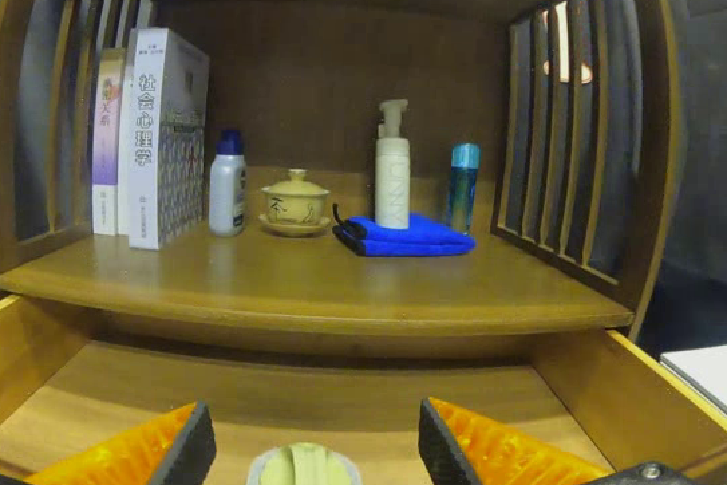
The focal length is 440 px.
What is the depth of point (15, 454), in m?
0.217
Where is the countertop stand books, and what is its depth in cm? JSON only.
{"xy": [153, 138], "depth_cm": 39.6}
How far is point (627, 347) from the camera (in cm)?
26.3
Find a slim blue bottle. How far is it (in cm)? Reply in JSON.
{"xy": [462, 185], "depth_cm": 52.6}
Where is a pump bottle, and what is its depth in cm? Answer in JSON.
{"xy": [394, 164], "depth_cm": 52.9}
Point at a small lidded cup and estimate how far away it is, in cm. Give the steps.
Location: (295, 202)
Endpoints: (265, 202), (331, 202)
Size in pixels = 331 − 265 = 66 px
Actual size ≈ 7.7 cm
Depth = focal length × actual size ÷ size in pixels = 440 × 7.7 ÷ 66 = 51.3 cm
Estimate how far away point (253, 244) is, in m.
0.472
